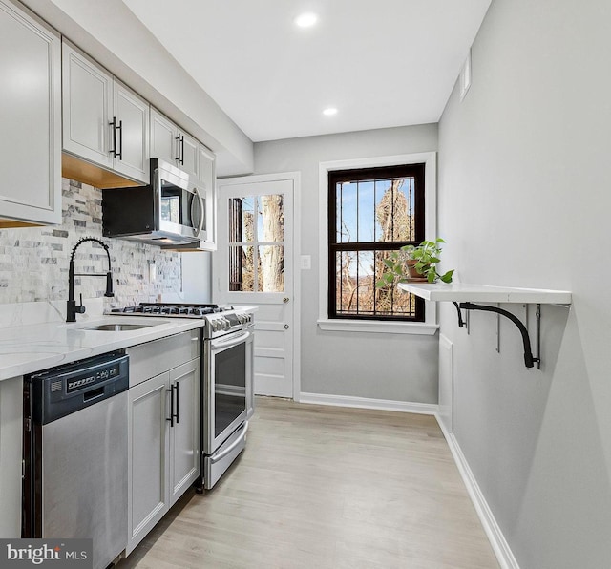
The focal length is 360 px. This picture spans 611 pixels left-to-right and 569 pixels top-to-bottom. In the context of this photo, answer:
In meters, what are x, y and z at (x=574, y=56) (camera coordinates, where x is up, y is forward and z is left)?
(0.65, 1.04, -0.77)

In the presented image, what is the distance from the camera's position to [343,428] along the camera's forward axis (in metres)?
2.94

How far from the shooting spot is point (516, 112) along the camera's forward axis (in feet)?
4.84

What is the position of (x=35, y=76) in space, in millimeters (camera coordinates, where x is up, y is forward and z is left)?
(841, 1470, 1092)

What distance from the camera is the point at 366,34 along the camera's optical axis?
2057 mm

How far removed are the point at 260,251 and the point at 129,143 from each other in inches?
70.2

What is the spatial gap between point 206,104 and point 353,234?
5.52 ft

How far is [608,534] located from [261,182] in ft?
11.2

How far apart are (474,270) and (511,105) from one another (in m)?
0.89

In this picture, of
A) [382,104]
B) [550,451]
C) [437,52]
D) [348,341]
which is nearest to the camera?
[550,451]

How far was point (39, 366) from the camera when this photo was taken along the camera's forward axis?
1.11 m

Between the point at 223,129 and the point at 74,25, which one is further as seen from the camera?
the point at 223,129

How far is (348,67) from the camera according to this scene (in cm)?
237

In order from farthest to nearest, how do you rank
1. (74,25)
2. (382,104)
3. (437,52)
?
1. (382,104)
2. (437,52)
3. (74,25)

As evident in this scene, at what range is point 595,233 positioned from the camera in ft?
3.10

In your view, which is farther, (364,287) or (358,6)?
(364,287)

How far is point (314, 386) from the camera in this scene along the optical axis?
11.6 feet

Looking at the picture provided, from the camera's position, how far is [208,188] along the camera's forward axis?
116 inches

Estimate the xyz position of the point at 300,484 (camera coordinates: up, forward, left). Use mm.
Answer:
(-1176, 2135, 31)

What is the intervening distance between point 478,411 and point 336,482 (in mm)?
920

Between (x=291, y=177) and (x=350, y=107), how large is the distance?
881 mm

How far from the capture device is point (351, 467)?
7.66 feet

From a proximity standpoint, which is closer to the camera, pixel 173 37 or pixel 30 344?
pixel 30 344
